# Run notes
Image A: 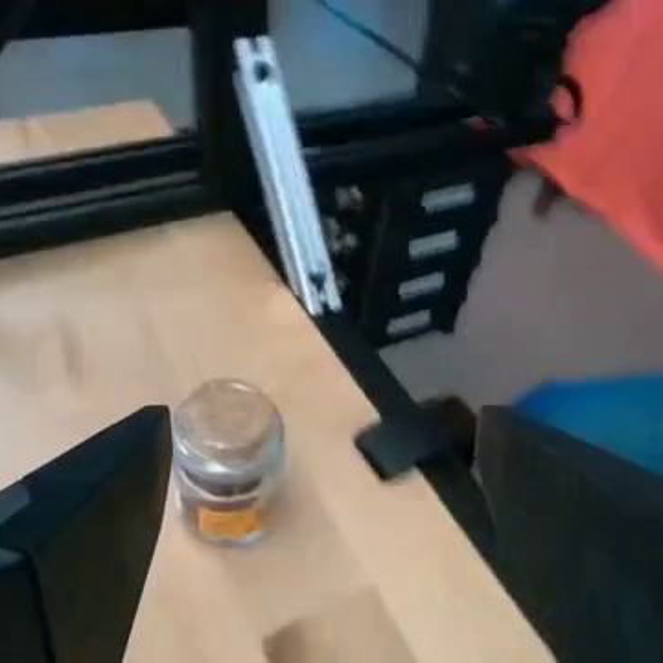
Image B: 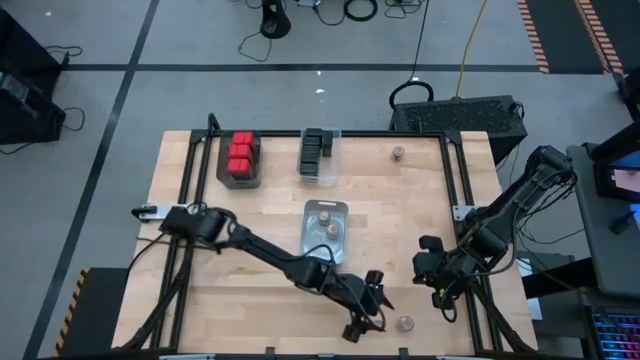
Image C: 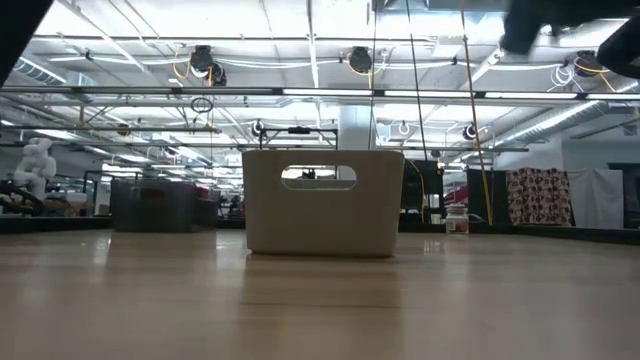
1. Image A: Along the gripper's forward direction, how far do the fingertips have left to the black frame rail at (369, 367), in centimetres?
17.9
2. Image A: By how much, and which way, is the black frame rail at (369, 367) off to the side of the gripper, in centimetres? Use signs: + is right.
+4.0
